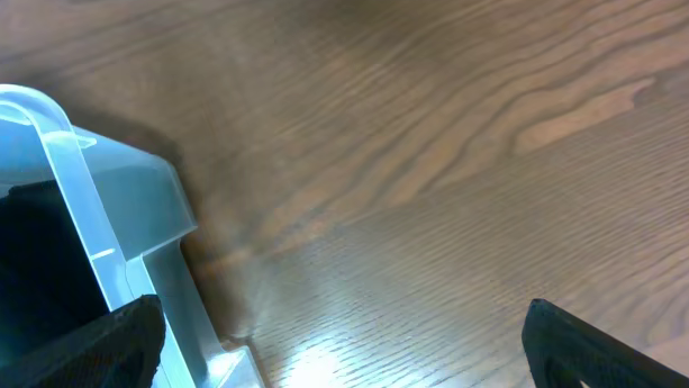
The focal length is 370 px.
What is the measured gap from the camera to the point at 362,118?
0.944 ft

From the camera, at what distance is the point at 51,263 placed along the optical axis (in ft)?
0.920

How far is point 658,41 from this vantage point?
28.3cm

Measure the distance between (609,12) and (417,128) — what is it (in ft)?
0.575

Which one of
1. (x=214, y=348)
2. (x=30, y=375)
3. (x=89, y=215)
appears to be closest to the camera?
(x=30, y=375)

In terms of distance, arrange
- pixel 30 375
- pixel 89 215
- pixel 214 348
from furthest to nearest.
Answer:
pixel 214 348 > pixel 89 215 > pixel 30 375

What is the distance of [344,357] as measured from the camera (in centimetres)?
29.2

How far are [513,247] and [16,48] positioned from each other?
430mm

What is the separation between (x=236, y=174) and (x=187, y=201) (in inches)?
1.77

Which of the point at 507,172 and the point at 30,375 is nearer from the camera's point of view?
the point at 30,375

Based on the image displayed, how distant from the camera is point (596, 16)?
283 mm

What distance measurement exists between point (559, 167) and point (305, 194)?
0.201 meters

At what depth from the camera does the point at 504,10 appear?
0.933 feet

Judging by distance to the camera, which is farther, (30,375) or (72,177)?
(72,177)

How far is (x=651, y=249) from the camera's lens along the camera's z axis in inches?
11.27

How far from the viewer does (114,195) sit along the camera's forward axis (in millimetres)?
179

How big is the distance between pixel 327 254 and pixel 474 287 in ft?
0.392

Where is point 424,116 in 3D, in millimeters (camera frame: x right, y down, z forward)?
(63, -61, 287)

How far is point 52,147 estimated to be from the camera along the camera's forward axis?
6.07 inches

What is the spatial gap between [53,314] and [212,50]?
0.788 feet

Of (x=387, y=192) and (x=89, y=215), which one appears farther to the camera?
(x=387, y=192)

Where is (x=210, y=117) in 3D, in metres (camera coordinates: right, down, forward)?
(-0.107, -0.061, 0.290)

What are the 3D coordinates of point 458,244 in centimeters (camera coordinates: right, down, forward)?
(9.0, 4.0, 28.9)
